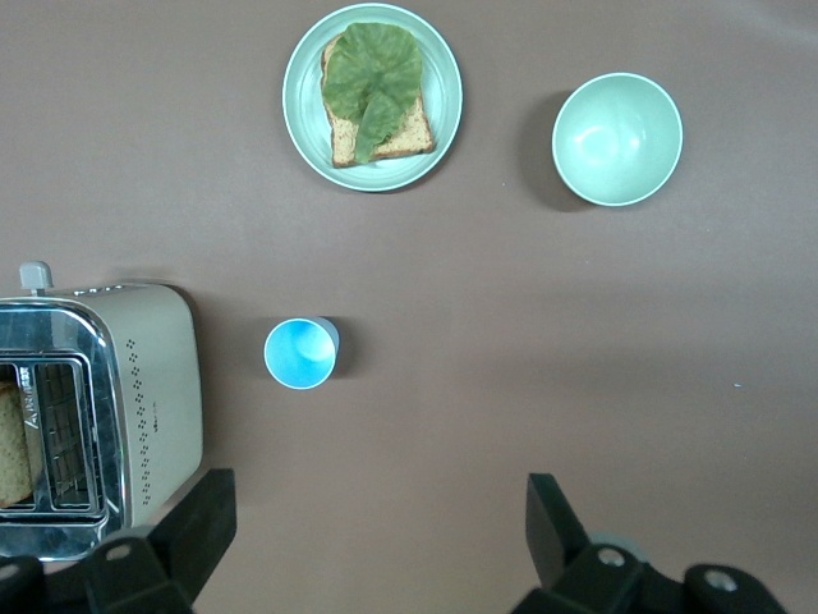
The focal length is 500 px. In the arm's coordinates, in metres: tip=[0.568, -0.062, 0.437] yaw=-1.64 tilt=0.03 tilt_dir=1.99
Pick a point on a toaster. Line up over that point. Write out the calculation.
Toaster: pixel (100, 363)
Going straight down, the gripper lands at: (415, 326)
Offset right in the image ≈ -0.273 m
Offset up in the image ≈ -0.006 m
Image right, in the arm's axes = (cos(yaw), sin(yaw)) = (cos(-1.64), sin(-1.64)) = (-0.069, -0.998)
Image up, in the arm's axes = (-sin(yaw), cos(yaw)) = (0.998, -0.069)
Move = offset right × image right + offset up × image up = -0.273 × (-0.069, -0.998) + (-0.006) × (0.998, -0.069) = (0.013, 0.273) m
New position = tip + move = (0.568, -0.062) + (0.013, 0.273) = (0.581, 0.211) m
Length of the move = √(0.013² + 0.273²) = 0.273 m
Lined up already (within 0.02 m)? 0.273 ≥ 0.02, so no
